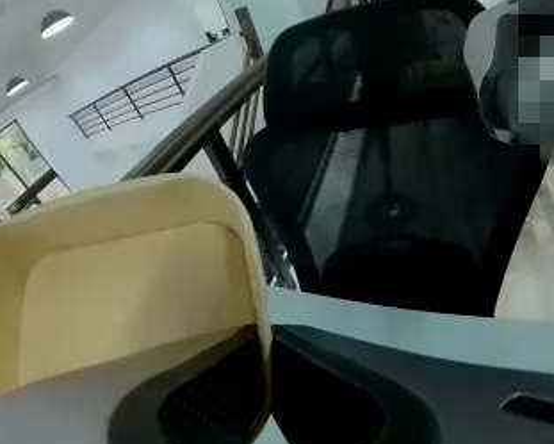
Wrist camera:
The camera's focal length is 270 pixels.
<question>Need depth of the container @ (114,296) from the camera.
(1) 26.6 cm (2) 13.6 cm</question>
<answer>(2) 13.6 cm</answer>
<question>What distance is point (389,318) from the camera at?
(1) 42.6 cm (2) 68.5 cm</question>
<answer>(1) 42.6 cm</answer>
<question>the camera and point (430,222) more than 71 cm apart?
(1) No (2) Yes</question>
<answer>(1) No</answer>
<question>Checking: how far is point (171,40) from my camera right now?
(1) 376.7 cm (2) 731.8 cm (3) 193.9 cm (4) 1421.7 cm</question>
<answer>(1) 376.7 cm</answer>
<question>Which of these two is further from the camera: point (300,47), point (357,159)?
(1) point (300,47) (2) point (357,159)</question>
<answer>(2) point (357,159)</answer>
